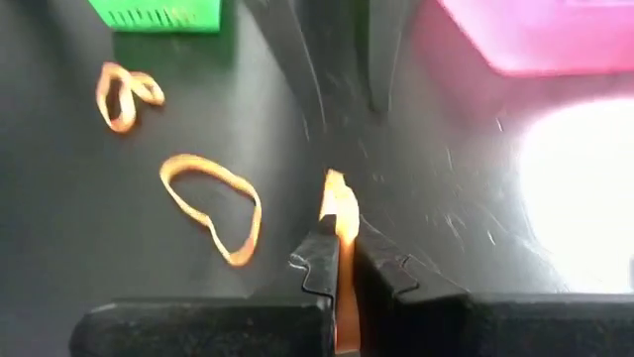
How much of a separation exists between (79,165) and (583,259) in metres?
0.296

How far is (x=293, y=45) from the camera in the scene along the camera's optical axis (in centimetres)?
9.4

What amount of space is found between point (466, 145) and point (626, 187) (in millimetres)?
108

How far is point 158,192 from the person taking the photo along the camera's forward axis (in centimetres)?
18.2

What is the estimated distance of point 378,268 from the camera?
0.069 m

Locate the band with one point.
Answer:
(340,214)

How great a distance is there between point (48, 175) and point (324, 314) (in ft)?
0.695

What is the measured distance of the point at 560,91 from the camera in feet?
0.897

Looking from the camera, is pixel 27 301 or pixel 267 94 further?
pixel 267 94

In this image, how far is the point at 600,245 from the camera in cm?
18.8

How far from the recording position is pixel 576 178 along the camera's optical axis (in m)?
0.216

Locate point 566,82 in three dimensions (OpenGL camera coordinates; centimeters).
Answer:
(22.2, 8.3, -28.2)

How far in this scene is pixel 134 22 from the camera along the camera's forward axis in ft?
0.855

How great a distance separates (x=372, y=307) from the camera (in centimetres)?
7.2

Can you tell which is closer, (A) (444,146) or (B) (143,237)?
(B) (143,237)

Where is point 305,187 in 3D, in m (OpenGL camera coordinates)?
(-0.006, -0.007, -0.194)

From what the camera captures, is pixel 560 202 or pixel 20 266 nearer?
pixel 20 266

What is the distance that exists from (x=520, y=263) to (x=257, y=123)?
180mm
